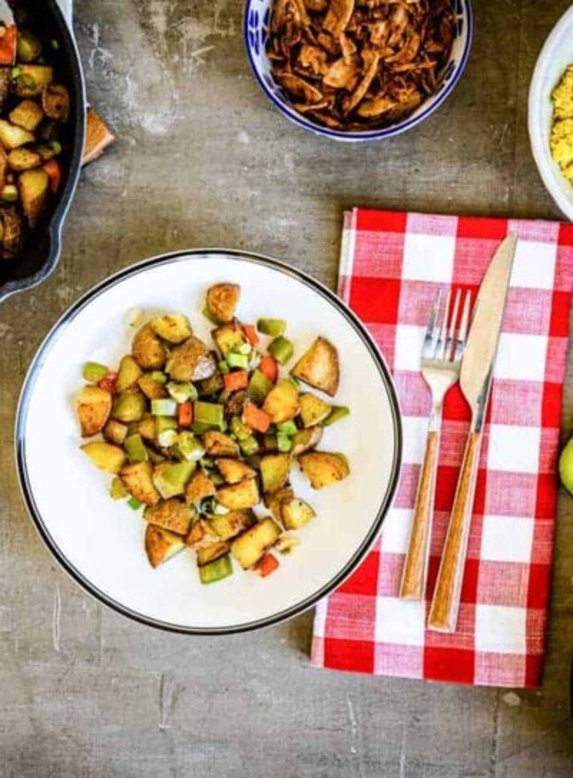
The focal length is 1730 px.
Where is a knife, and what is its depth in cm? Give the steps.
Pixel: (472, 454)
Edges: (443, 629), (512, 234)
Apparent size = √((512 - 443)² + (629 - 234)²) = 401 px
Physical size ≈ 22.8 cm
Depth = focal length · physical size / apparent size = 1730 · 22.8 / 401 = 98.4 cm
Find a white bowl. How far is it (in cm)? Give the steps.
Pixel: (122, 529)
Edges: (22, 474), (397, 420)
Apparent size = √((397 - 22)² + (474 - 420)²) = 379 px
Physical size ≈ 21.7 cm
Depth = focal length · physical size / apparent size = 1730 · 21.7 / 379 = 99.1 cm
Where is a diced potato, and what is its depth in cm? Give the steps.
Pixel: (320, 367)
Edges: (315, 340), (323, 390)
Apparent size = √((323 - 315)² + (390 - 340)²) = 51 px
Physical size ≈ 2.9 cm
Depth = focal length · physical size / apparent size = 1730 · 2.9 / 51 = 98.4 cm
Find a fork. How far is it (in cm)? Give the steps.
Pixel: (440, 384)
Edges: (411, 599), (449, 293)
Apparent size = √((449 - 411)² + (599 - 293)²) = 308 px
Physical size ≈ 17.6 cm
Depth = focal length · physical size / apparent size = 1730 · 17.6 / 308 = 98.9 cm
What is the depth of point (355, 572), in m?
1.004
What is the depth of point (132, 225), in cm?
101.3
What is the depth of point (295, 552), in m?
0.998
